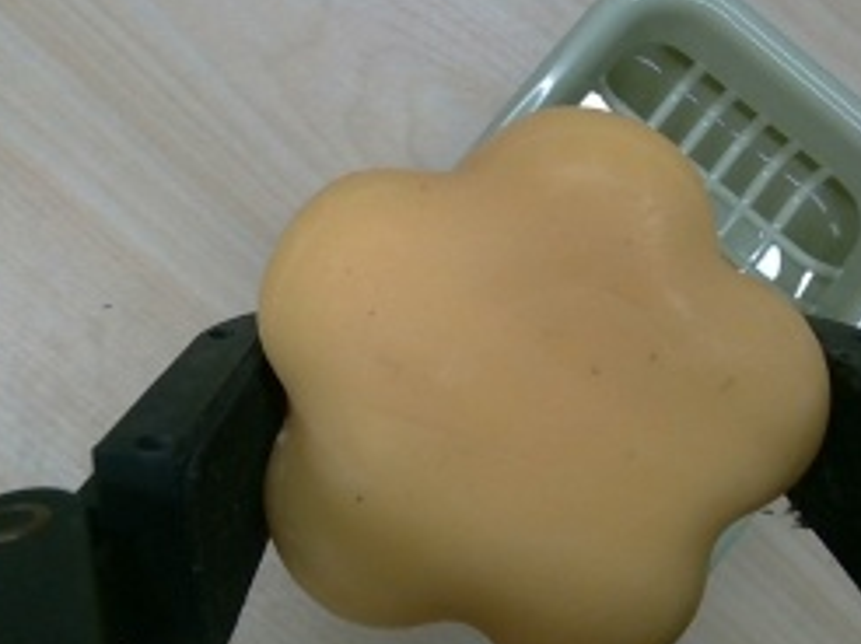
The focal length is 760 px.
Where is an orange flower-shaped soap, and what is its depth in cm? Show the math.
Location: (554, 383)
Edge pixels: (291, 404), (823, 384)
Apparent size = √((823 - 291)² + (404 - 384)²) = 532 px
Real size ≈ 5.5 cm
Distance from the camera = focal length · real size / apparent size = 760 · 5.5 / 532 = 7.9 cm
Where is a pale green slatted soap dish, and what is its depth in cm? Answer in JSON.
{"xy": [673, 61], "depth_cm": 16.3}
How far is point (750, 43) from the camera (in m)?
0.153
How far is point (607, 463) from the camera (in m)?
0.074
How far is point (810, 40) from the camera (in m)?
0.187
